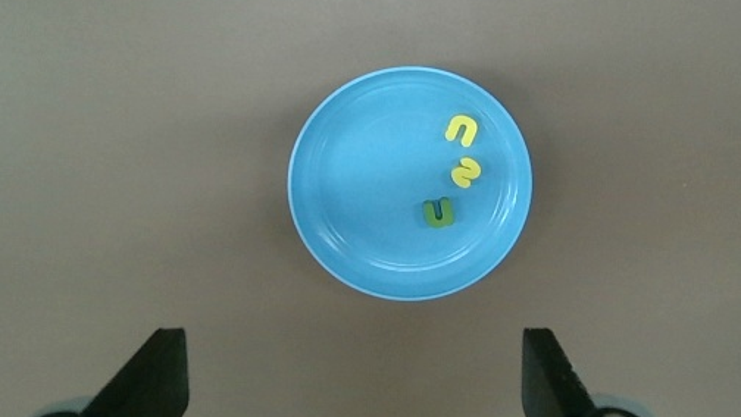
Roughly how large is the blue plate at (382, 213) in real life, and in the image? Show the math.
Actual size ≈ 19.7 cm
Opposite edges: (288, 184), (531, 184)
Apparent size = 531 - 288 = 243 px
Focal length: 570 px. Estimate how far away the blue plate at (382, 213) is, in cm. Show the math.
Depth = focal length × actual size / apparent size = 570 × 19.7 / 243 = 46.2 cm
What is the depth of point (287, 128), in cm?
47.6
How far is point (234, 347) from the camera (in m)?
0.51
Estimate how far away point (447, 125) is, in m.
0.47
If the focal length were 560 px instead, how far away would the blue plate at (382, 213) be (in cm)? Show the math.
Depth = focal length × actual size / apparent size = 560 × 19.7 / 243 = 45.4 cm
